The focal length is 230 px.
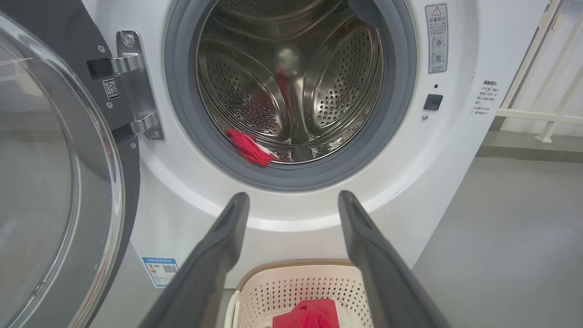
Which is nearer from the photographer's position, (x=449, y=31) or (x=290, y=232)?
(x=449, y=31)

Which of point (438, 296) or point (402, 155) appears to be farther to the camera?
point (438, 296)

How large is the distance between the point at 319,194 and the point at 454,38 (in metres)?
0.280

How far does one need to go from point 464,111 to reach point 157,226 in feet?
1.669

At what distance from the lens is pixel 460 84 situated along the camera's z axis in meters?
0.293

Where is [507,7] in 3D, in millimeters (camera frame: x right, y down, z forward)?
(239, -173, 238)

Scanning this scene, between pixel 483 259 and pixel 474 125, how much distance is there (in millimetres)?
522

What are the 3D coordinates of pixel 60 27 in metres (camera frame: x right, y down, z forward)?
(-0.187, -0.111, 0.175)

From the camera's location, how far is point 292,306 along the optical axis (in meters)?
0.491

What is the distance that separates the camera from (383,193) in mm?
385

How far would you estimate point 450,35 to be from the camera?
26.6 centimetres

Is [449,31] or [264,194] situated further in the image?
[264,194]

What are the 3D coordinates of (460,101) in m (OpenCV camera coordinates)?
(0.224, -0.082, 0.300)

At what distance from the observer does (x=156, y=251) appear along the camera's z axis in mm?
440

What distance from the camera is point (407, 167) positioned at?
0.362 metres

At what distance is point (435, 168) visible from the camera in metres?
0.351

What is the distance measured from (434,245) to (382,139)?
497 millimetres

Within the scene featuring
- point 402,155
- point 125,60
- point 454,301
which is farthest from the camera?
point 454,301

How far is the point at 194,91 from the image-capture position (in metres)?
0.313

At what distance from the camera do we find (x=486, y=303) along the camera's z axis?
1.702 feet

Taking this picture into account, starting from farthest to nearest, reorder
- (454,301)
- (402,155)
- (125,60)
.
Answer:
1. (454,301)
2. (402,155)
3. (125,60)

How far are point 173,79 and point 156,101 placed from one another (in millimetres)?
40

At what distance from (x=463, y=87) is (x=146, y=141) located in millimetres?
437
